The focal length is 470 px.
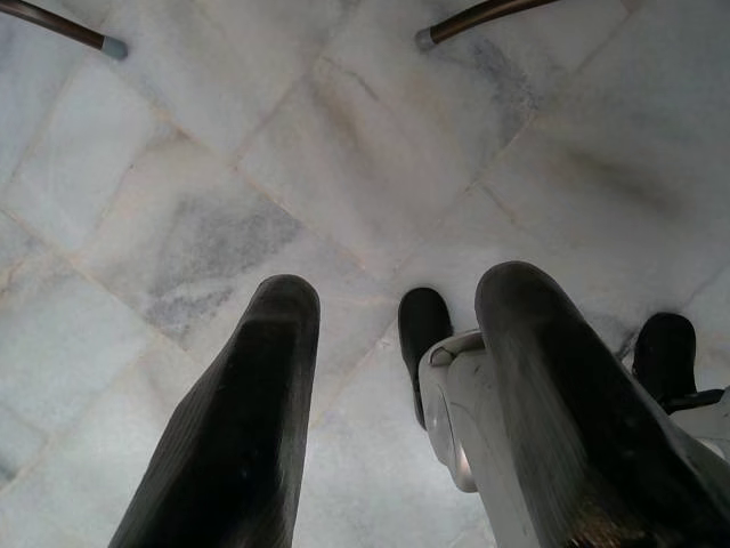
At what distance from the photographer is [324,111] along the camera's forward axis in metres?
0.639

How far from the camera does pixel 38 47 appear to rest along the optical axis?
656mm

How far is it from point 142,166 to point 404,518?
0.616 meters

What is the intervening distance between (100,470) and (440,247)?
58.0cm

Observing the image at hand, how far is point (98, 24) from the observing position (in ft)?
2.136

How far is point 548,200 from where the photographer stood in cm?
62.2

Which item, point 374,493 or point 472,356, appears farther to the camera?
point 374,493

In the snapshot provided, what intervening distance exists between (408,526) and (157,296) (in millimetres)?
477

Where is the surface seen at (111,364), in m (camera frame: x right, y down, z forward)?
(-0.371, 0.129, 0.661)

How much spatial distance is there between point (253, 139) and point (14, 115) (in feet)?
1.154

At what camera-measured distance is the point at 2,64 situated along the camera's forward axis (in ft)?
2.164

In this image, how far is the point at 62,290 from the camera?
663mm

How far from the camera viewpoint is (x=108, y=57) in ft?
2.141

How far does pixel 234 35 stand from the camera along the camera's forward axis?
64.2 cm

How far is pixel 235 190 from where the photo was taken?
25.44 inches

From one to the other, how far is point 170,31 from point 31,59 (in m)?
0.206

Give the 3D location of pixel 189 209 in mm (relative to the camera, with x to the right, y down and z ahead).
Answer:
(-253, -91, 650)

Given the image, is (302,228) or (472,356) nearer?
(472,356)

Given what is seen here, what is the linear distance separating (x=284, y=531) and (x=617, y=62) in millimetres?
720

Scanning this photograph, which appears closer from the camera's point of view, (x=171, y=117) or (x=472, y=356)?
(x=472, y=356)

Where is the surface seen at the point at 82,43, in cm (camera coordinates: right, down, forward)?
(-40.8, -32.7, 65.3)
